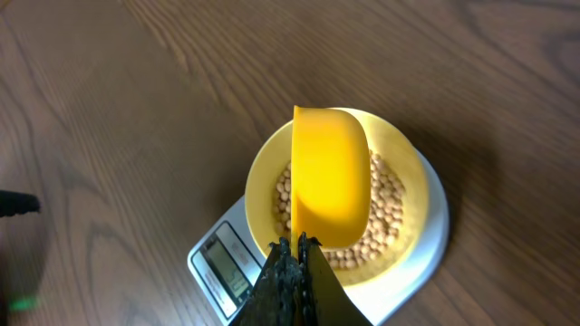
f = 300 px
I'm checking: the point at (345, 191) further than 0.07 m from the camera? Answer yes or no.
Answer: yes
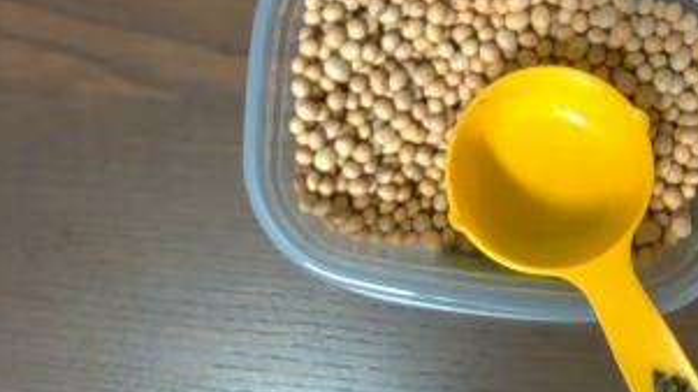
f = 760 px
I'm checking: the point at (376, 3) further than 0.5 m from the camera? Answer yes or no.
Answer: no
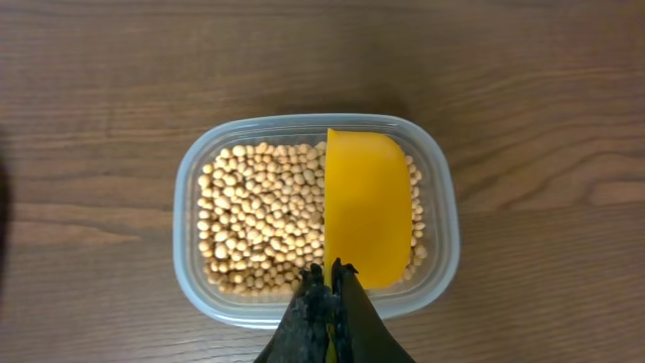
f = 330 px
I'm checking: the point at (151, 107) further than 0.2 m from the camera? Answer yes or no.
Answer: yes
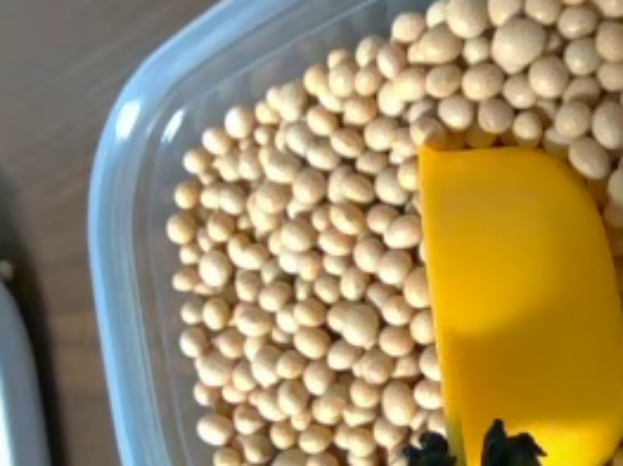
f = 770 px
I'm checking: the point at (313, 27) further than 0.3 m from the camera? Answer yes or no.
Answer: no
